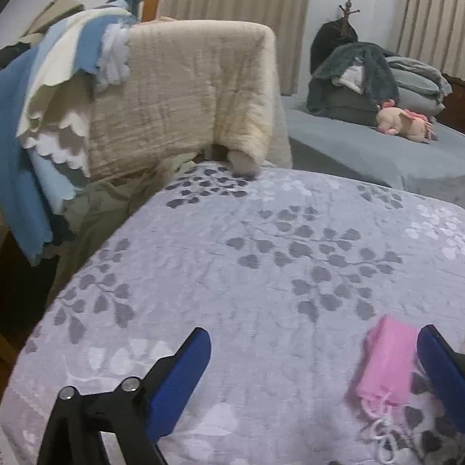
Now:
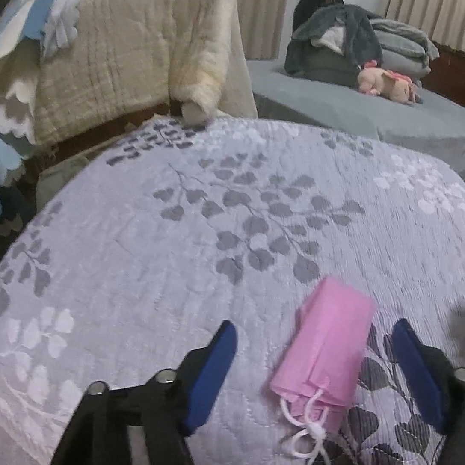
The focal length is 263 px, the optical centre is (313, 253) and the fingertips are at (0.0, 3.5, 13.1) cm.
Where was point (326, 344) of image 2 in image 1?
[389, 363]
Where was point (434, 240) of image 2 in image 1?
[456, 282]
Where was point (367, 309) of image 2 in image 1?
[414, 338]
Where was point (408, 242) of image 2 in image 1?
[436, 285]
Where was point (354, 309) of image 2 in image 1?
[406, 338]
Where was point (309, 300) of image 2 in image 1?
[373, 333]
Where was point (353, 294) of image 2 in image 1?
[405, 327]
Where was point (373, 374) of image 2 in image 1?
[418, 383]
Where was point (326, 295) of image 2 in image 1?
[387, 329]
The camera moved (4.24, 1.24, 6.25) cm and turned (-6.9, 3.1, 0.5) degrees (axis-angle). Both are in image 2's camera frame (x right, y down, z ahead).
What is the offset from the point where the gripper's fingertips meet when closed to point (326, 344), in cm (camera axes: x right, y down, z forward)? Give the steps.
Same point in image 1: (389, 363)
Lens distortion: too large to triangulate
Depth: about 13.2 cm
Right of the camera: about 0.6 cm
Down from the camera: about 4.8 cm
Offset = (right, down, depth) - fingertips = (0.6, 4.8, 13.2) - (0.0, 3.5, 13.1) = (0.6, 1.3, 0.1) cm
Would closing now pinch that exact spot? maybe
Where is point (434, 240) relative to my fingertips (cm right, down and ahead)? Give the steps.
Same point in image 1: (456, 282)
Lens distortion: too large to triangulate
Depth: about 25.0 cm
Right of the camera: about 12.4 cm
Down from the camera: about -1.4 cm
Offset = (right, down, depth) - fingertips = (12.4, -1.4, 25.0) - (0.0, 3.5, 13.1) = (12.4, -4.9, 11.9) cm
Would closing now pinch that exact spot? no
